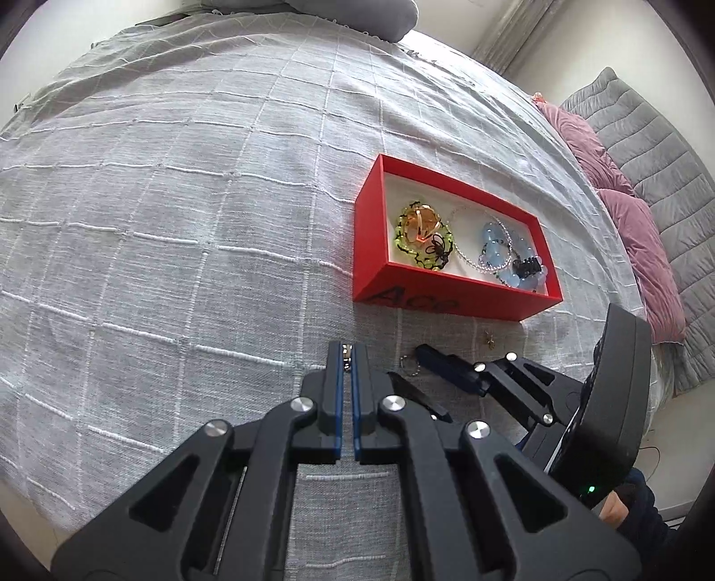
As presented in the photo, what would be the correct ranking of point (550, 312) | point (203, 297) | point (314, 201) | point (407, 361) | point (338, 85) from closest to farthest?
1. point (203, 297)
2. point (407, 361)
3. point (314, 201)
4. point (550, 312)
5. point (338, 85)

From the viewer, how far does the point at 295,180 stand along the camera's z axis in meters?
0.219

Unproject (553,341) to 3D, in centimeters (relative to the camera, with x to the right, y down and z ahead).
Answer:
(23.9, 6.9, 24.5)

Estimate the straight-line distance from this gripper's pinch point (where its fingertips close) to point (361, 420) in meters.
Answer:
0.058

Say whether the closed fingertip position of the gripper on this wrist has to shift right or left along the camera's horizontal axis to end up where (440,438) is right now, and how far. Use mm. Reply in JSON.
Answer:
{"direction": "right", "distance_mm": 27}

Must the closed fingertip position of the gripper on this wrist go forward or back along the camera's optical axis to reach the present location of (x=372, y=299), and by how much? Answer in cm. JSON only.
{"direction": "forward", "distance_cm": 5.6}

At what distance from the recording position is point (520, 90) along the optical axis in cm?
108.8

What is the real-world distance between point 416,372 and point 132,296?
7.95 inches

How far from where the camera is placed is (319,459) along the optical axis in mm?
67

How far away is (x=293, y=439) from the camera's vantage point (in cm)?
6.8

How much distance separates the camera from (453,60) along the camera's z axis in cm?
75.0

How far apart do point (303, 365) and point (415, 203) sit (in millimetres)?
138

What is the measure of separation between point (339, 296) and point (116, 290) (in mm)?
157

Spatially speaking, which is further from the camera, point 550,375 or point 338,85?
point 338,85

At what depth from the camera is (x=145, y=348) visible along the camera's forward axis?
5.20 inches

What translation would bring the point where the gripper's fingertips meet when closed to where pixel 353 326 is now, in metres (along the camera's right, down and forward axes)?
(0.005, -0.005, 0.051)

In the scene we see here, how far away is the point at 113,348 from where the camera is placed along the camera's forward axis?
123 mm

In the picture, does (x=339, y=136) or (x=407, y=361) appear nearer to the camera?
(x=407, y=361)

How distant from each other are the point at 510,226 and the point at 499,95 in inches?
35.39

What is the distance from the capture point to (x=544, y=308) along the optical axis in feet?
0.657

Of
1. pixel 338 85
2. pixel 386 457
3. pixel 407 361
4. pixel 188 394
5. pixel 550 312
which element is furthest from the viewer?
pixel 338 85

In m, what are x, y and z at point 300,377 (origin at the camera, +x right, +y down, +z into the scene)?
(-0.027, 0.058, 0.158)

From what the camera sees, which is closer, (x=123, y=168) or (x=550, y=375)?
(x=550, y=375)

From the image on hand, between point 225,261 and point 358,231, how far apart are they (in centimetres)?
9.8

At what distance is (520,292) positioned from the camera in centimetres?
16.9

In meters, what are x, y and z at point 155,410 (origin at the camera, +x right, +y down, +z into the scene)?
(-0.112, 0.076, 0.120)

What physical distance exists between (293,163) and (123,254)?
0.161 metres
